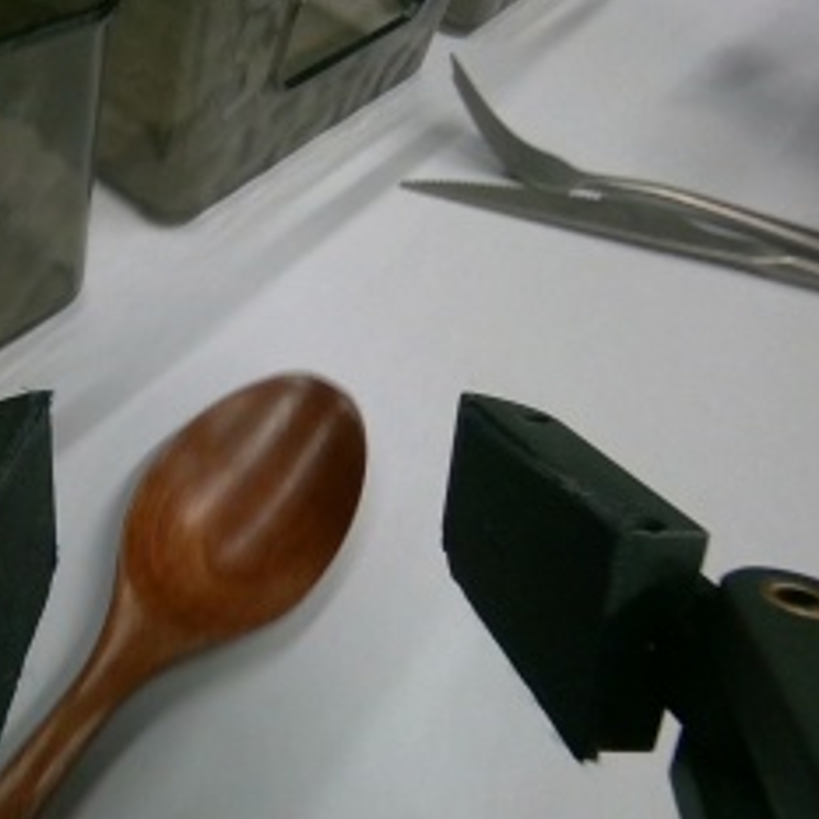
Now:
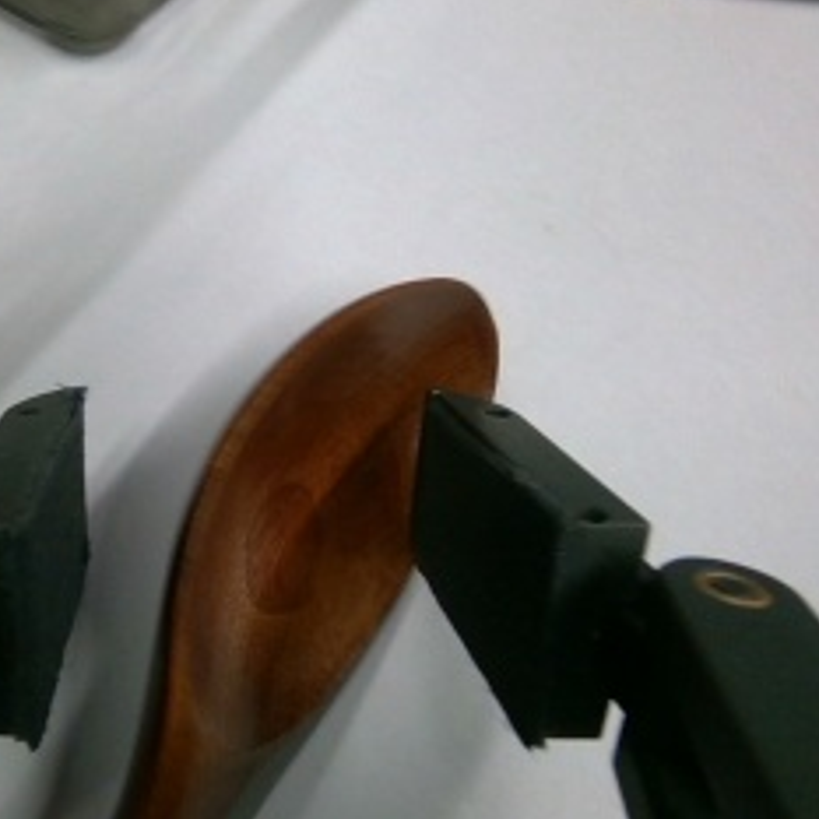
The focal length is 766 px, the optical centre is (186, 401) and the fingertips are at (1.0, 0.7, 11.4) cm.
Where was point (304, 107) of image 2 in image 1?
[310, 279]
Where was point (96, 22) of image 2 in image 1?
[175, 204]
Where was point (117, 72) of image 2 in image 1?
[185, 239]
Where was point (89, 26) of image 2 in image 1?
[170, 206]
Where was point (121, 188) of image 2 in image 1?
[179, 315]
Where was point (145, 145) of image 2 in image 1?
[199, 289]
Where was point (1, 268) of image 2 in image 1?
[91, 356]
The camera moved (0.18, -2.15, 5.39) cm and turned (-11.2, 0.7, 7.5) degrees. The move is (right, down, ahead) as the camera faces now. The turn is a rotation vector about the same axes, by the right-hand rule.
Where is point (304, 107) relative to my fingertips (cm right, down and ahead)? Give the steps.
Same point in image 1: (310, 279)
Lens distortion: small
Without the rotation = (310, 279) rotated by (11.2, -0.7, -7.5) degrees = (279, 103)
Disparity in x = 279 − 304 = -25 px
Pixels from centre = 279 − 186 = 93 px
Depth = (focal length × move right − pixels from centre × move ahead) ÷ disparity = (766 × 0.18 − 93 × 5.39) ÷ (-25) = (137.88 − 501.27) ÷ (-25) = -363.39 ÷ (-25) = 14.5 cm
Right of the camera = (x − centre x) × depth ÷ focal length = (304 − 186) × 14.5 ÷ 766 = 2.2 cm
Down from the camera = (y − centre y) × depth ÷ focal length = (107 − 401) × 14.5 ÷ 766 = -5.6 cm
From the fingertips = (right, down, depth) − fingertips = (2.2, -5.6, 14.5) − (1.0, 0.7, 11.4) = (1.2, -6.3, 3.1) cm
Would closing now pinch that exact spot? no
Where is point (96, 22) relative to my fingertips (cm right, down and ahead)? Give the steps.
Same point in image 1: (175, 204)
Lens distortion: small
Without the rotation = (175, 204) rotated by (11.2, -0.7, -7.5) degrees = (127, 38)
Disparity in x = 127 − 96 = 31 px
Pixels from centre = 127 − 186 = -59 px
Depth = (focal length × move right − pixels from centre × move ahead) ÷ disparity = (766 × 0.18 − (-59) × 5.39) ÷ 31 = (137.88 − (-318.01)) ÷ 31 = 455.89 ÷ 31 = 14.7 cm
Right of the camera = (x − centre x) × depth ÷ focal length = (96 − 186) × 14.7 ÷ 766 = -1.7 cm
Down from the camera = (y − centre y) × depth ÷ focal length = (22 − 401) × 14.7 ÷ 766 = -7.3 cm
From the fingertips = (right, down, depth) − fingertips = (-1.7, -7.3, 14.7) − (1.0, 0.7, 11.4) = (-2.7, -8.0, 3.3) cm
Would closing now pinch that exact spot? no
